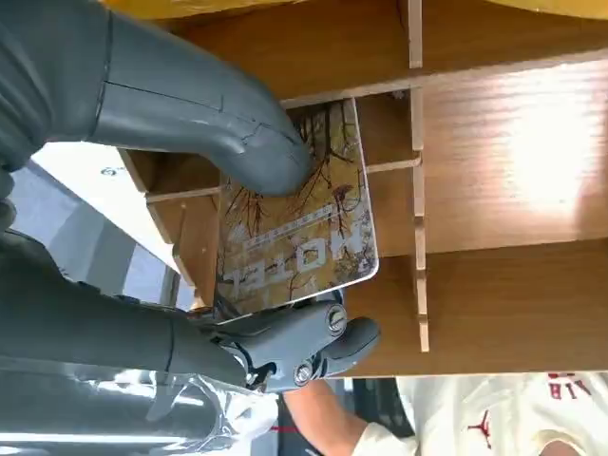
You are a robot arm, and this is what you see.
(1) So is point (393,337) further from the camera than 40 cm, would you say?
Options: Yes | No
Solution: No
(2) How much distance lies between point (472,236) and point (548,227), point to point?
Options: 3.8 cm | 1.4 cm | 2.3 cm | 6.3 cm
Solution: 3.8 cm
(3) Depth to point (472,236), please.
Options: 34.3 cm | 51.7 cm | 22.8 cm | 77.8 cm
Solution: 22.8 cm
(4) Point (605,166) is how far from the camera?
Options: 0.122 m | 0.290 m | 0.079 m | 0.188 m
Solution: 0.188 m
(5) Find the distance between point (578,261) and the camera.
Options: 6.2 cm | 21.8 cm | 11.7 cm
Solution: 21.8 cm
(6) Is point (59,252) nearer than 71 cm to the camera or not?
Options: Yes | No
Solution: No
